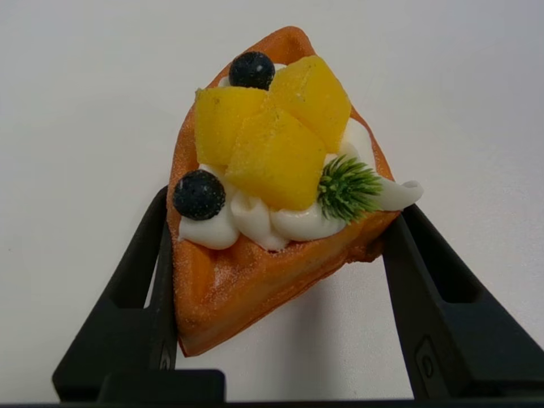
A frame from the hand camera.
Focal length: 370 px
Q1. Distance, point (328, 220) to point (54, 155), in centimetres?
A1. They're about 16.2 centimeters apart.

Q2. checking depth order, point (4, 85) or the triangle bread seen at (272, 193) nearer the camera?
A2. The triangle bread seen at (272, 193), by the look of it.

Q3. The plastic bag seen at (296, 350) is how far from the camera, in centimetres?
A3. This image doesn't seem to have a plastic bag in it.

